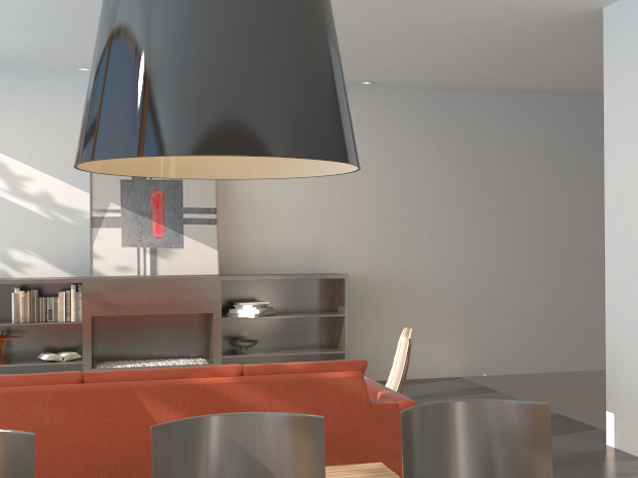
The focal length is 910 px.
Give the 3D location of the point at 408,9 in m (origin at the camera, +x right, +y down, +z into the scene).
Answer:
(0.65, -1.66, 6.58)

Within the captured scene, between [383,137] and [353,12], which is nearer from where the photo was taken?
[353,12]

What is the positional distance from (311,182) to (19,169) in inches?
113

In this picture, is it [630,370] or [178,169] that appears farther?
[630,370]

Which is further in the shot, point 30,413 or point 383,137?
point 383,137

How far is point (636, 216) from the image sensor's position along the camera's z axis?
20.0 ft

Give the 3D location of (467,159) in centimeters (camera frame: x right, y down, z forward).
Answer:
(163, -88, 997)

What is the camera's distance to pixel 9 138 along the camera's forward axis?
351 inches

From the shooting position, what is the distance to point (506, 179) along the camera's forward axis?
10.1 metres

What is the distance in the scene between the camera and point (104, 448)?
14.5 ft

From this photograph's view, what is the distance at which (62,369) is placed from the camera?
8.86 metres

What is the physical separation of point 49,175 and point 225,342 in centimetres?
235

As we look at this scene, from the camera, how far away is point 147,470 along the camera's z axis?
4.48 metres

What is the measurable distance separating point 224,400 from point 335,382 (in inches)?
22.1

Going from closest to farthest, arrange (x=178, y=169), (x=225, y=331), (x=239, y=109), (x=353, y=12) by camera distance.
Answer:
1. (x=239, y=109)
2. (x=178, y=169)
3. (x=353, y=12)
4. (x=225, y=331)

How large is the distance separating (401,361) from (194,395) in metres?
2.03

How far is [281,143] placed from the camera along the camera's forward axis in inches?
63.7

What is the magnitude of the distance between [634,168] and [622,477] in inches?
80.7

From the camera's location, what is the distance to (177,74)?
1610mm

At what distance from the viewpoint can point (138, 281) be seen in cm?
850

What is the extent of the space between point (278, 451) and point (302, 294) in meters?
6.77

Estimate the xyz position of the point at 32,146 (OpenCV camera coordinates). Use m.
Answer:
(-2.75, -0.89, 8.96)

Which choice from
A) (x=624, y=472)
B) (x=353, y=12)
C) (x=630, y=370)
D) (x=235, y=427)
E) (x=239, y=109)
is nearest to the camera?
(x=239, y=109)
